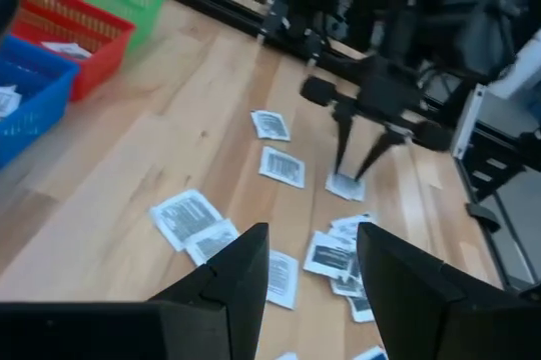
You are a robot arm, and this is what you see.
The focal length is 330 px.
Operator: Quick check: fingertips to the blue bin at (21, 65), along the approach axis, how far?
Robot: 8.6 inches
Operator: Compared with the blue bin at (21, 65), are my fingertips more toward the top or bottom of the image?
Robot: Bottom
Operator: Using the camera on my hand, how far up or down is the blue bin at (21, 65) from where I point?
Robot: Up: 2.2 inches
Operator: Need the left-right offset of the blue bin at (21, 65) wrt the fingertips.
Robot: Left: 10.0 inches
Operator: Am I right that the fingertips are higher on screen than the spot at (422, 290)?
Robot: Yes
